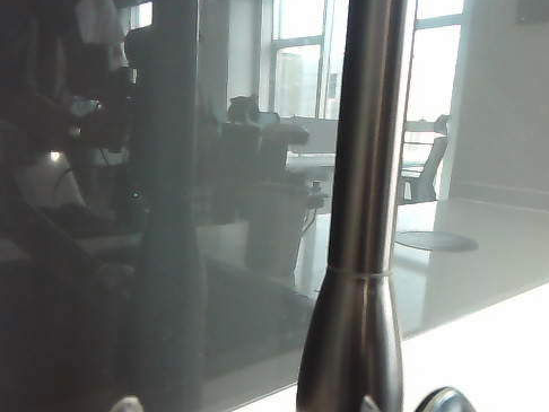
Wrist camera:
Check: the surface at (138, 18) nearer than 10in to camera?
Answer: Yes
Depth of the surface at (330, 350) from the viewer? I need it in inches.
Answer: Close to 6.9in.
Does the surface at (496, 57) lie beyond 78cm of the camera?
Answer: No
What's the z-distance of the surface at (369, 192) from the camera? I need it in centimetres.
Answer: Around 17.0cm.
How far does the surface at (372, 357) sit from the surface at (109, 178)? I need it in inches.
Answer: Somewhere around 4.8in.
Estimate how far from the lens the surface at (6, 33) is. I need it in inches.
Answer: 6.9in.
